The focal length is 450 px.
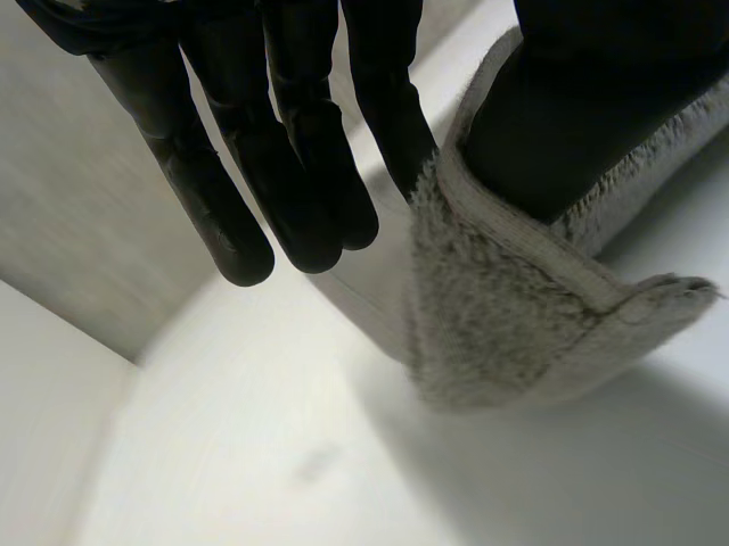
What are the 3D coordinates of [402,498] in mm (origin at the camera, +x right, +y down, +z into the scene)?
(15, 93, 186)

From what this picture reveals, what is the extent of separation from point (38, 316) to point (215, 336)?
1.124ft

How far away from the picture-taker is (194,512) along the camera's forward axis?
0.282 m

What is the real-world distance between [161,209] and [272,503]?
58.7 cm

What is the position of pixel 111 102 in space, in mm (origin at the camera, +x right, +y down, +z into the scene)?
(-370, -253, 643)

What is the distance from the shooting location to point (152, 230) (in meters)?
0.708

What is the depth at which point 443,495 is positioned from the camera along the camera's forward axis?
177mm

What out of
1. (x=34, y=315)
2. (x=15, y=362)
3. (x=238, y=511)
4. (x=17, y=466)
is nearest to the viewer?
(x=238, y=511)

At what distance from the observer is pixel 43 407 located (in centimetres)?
51.8

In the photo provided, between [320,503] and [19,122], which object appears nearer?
[320,503]

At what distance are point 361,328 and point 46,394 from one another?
0.468 meters

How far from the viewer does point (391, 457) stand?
0.205m

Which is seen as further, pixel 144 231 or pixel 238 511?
pixel 144 231

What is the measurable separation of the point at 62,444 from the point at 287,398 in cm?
35.8

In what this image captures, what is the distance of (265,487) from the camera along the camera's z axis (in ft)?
0.825

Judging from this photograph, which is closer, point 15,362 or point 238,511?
point 238,511

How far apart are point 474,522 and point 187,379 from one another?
0.384 metres

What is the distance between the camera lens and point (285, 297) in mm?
427

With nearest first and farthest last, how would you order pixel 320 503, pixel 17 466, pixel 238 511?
1. pixel 320 503
2. pixel 238 511
3. pixel 17 466

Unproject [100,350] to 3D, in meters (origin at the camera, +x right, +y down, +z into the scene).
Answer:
(-0.418, 0.117, 0.701)

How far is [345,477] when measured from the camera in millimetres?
216

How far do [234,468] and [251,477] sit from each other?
2.6cm

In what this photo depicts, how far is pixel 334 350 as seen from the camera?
29.9 cm
